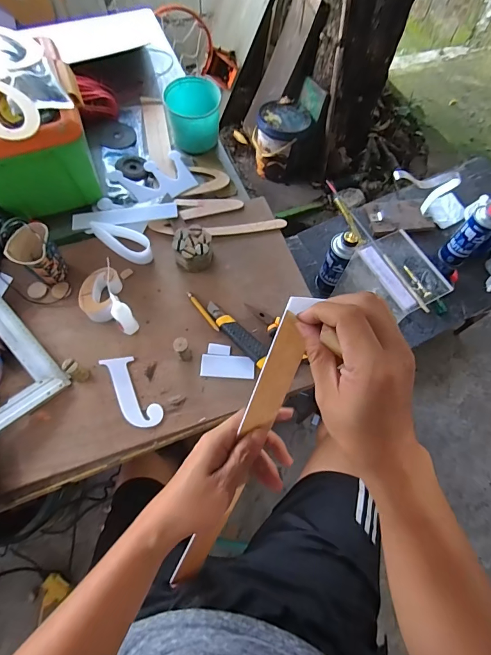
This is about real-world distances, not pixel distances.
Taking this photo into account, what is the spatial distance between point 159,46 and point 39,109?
57.3cm

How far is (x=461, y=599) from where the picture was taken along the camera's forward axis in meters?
0.28

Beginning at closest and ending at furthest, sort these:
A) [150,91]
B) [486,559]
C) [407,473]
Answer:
[407,473], [150,91], [486,559]

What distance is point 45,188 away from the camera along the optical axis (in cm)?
70.1

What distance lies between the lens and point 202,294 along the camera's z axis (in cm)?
68.2

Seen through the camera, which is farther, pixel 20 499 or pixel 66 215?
pixel 66 215

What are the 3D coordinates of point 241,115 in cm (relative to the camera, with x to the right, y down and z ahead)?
(-1.8, -106.6, 181.5)

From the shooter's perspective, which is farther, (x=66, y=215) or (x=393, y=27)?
(x=393, y=27)

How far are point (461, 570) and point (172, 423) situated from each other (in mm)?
423

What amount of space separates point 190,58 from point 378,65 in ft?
2.69

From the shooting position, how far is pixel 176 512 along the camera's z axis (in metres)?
0.33

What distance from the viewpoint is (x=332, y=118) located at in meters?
1.48

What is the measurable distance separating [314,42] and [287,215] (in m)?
0.62

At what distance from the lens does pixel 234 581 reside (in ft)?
1.57

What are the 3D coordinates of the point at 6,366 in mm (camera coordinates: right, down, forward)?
(-395, 65, 597)

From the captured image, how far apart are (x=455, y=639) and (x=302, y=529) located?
295 mm

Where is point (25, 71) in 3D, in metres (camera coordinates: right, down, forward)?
(-0.378, -0.441, 0.623)

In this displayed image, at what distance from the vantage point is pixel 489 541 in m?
1.19

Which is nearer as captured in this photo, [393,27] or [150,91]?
[150,91]

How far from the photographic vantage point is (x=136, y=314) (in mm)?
659

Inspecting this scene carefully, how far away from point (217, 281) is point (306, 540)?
0.46m

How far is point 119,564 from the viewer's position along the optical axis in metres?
0.31

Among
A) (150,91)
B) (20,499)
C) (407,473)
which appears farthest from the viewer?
(150,91)
